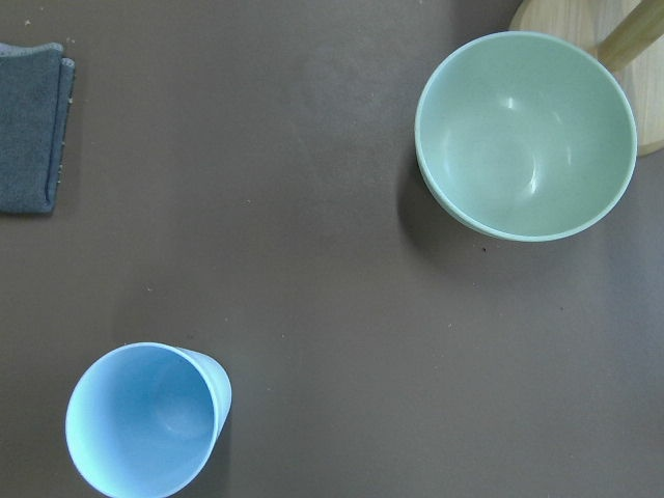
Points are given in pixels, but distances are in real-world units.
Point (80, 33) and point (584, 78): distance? 362 millimetres
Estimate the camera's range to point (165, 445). 302 millimetres
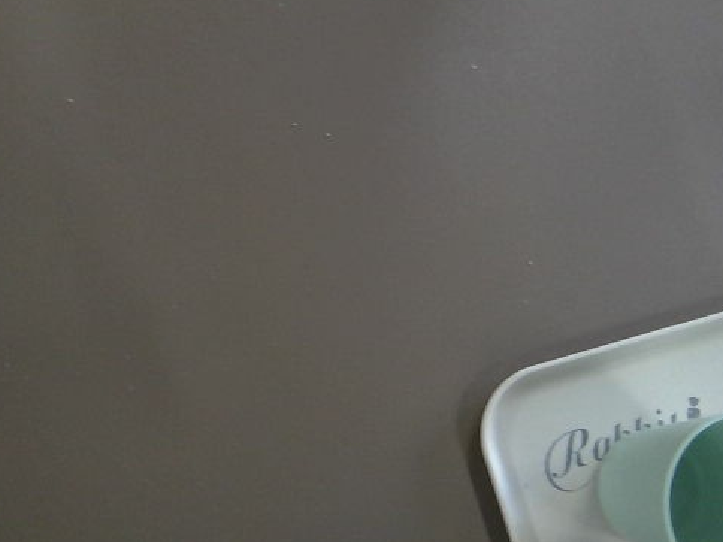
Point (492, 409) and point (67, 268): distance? 212 millimetres
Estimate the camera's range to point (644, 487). 272 millimetres
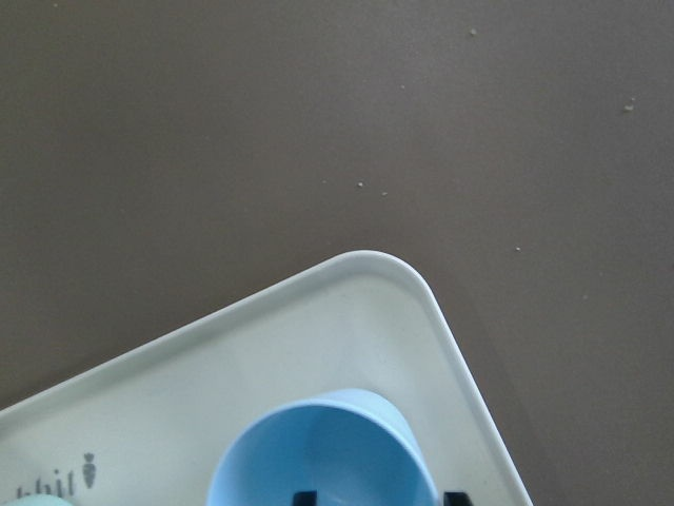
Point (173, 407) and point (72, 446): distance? 58 millimetres
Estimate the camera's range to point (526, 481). 226 millimetres
